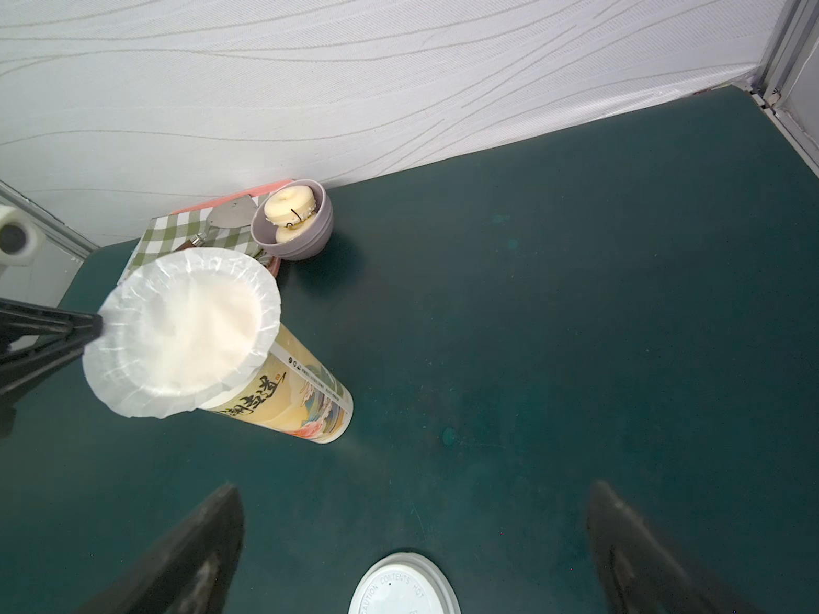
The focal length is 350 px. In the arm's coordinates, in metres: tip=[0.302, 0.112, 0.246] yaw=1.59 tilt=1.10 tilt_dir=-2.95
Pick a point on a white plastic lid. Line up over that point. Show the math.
White plastic lid: pixel (402, 591)
Where the gripper would land: (494, 554)
Offset right in the image ≈ -0.073 m
Offset up in the image ≈ -0.024 m
Image right, in the arm's axes = (cos(yaw), sin(yaw)) = (cos(1.59), sin(1.59)) = (-0.019, 1.000)
Image up, in the arm's axes = (-sin(yaw), cos(yaw)) = (-1.000, -0.019)
Move = offset right * image right + offset up * image up = -0.073 * (-0.019, 1.000) + (-0.024) * (-1.000, -0.019) = (0.025, -0.073) m
New position = tip + move = (0.302, 0.112) + (0.025, -0.073) = (0.327, 0.039) m
Length of the move = sqrt(0.025^2 + (-0.073)^2) = 0.077 m
Lined up before moving (within 0.02 m)? 0.077 >= 0.02, so no
